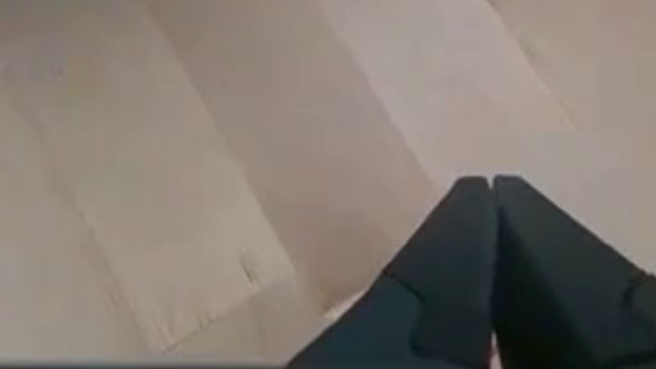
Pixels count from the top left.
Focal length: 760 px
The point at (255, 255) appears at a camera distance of 22.9 centimeters.
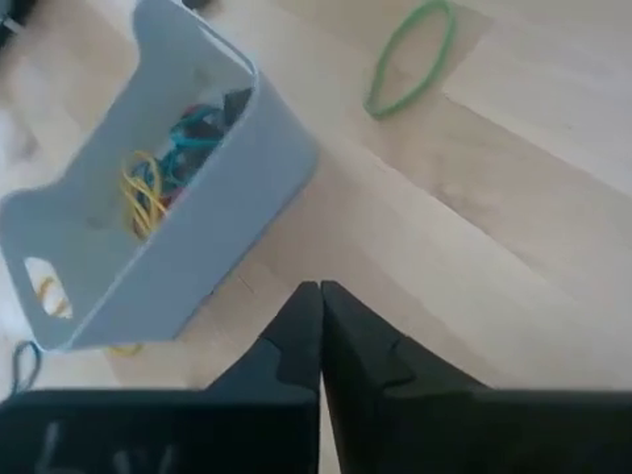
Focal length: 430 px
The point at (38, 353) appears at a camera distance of 34.5 centimeters.
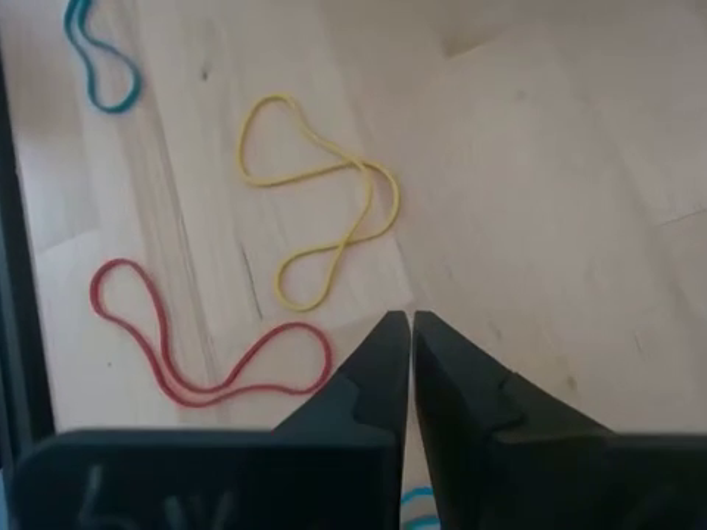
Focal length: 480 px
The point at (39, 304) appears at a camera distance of 24.3 centimeters.
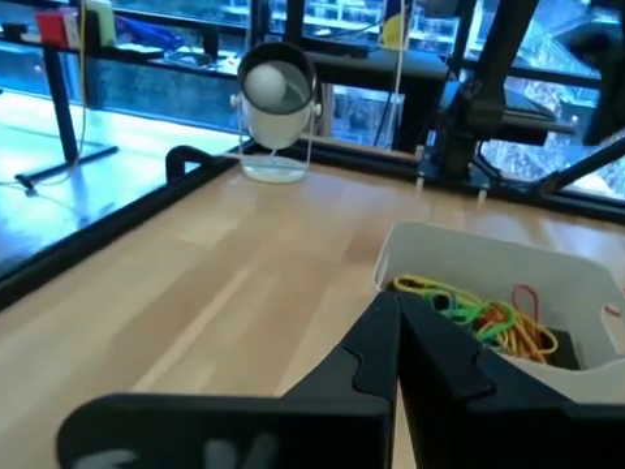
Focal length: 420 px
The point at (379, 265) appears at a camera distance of 33.3 centimeters.
